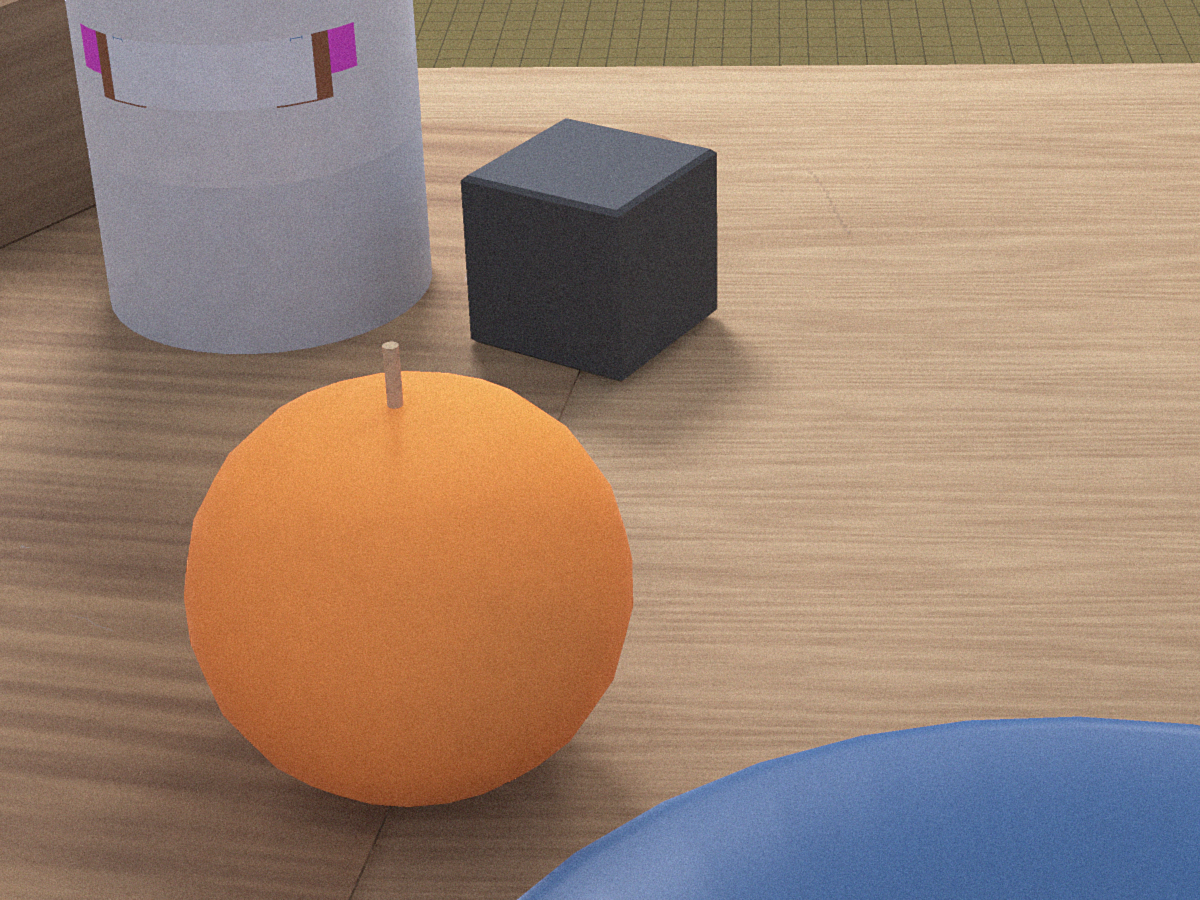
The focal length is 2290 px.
1. Let me know the depth of the block at (591, 246). (Unit: centimetres)
48.0 cm
2. The surface at (299, 33): how much farther than the surface at (450, 703)? (Unit: centimetres)
14.4 cm
3. More than 20 cm between the camera and the surface at (589, 897)? True or false?
true
4. farther from camera: the surface at (559, 896) than the surface at (464, 152)? True or false?
false
5. From where this photo was taken, how far away is the surface at (485, 651)? (Unit: centimetres)
33.4 cm
6. how far away is the surface at (27, 445) from the camera in this shot
(Unit: centimetres)
47.7 cm
